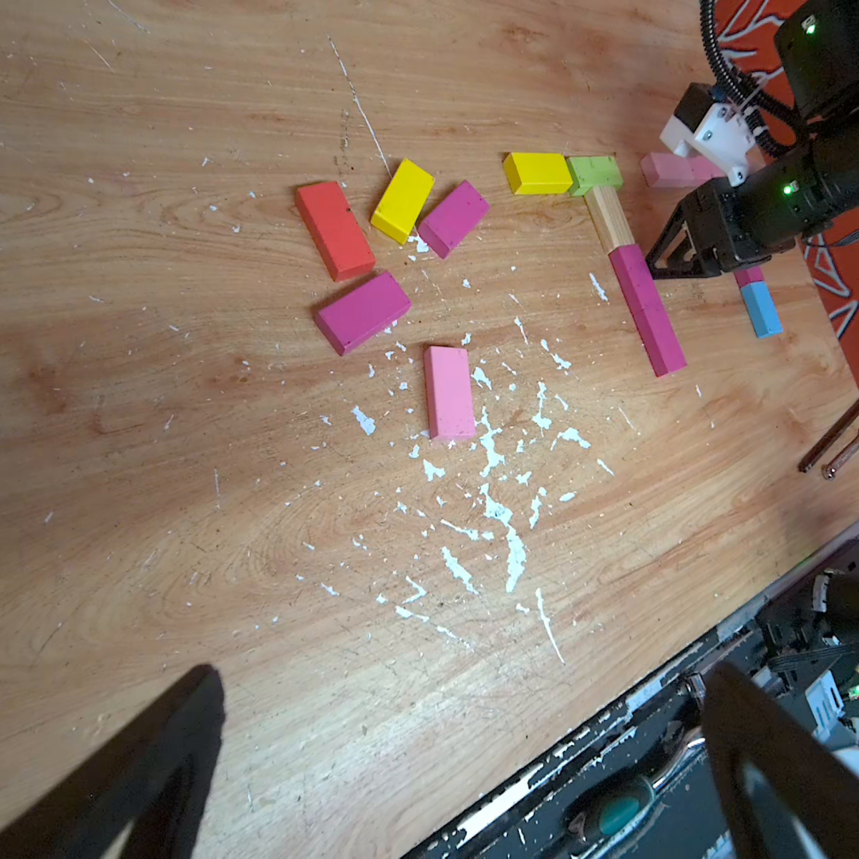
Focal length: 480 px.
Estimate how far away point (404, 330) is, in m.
0.344
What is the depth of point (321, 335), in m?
0.316
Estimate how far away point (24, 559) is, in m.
0.226
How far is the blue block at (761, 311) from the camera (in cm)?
50.6
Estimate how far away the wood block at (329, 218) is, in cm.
30.7
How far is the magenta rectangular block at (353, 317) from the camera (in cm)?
33.1
